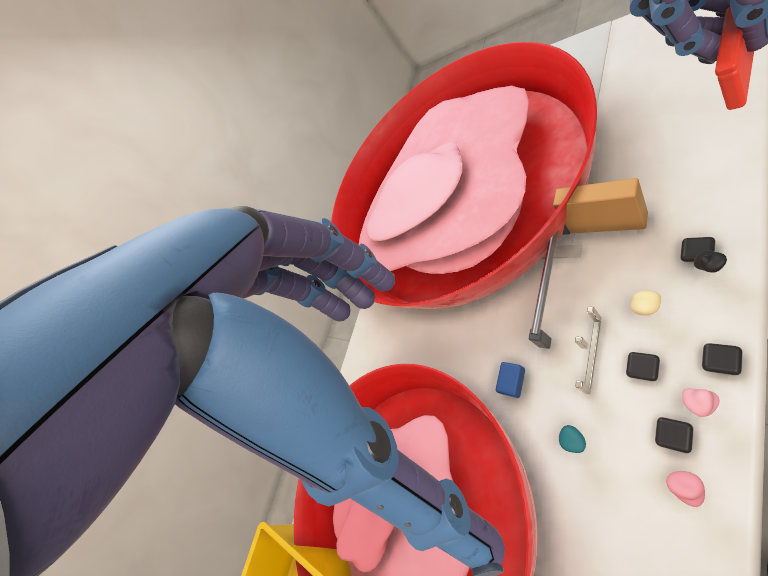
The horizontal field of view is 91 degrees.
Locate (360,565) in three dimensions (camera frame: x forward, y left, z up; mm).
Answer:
(724, 45, -531)

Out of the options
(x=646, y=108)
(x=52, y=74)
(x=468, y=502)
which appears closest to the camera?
(x=468, y=502)

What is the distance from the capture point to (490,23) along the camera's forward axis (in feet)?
8.102

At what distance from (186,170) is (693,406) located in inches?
78.24

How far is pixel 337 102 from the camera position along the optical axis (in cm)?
241.7

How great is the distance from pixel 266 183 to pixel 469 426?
175.3 cm

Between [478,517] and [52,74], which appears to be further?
[52,74]

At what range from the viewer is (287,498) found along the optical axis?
210.6 cm

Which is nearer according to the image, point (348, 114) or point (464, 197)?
point (464, 197)

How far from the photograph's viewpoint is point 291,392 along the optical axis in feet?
0.282

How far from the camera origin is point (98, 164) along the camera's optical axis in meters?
1.540

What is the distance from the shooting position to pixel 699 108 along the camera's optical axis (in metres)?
0.759

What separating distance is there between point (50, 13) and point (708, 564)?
2.383 metres

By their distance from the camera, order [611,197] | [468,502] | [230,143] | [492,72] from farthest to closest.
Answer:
1. [230,143]
2. [492,72]
3. [468,502]
4. [611,197]

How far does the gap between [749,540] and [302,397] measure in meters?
0.730

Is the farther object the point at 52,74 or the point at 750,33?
the point at 52,74

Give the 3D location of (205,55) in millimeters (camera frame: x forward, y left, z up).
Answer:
(1825, 861, 1122)

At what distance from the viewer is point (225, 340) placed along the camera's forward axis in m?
0.080

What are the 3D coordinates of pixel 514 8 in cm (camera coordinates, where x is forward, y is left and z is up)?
(233.9, -80.7, 172.8)

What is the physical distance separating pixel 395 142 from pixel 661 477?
3.760 ft

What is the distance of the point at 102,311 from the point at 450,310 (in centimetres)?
91.8

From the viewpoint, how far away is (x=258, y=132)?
6.680ft

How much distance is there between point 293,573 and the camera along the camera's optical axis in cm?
94.6
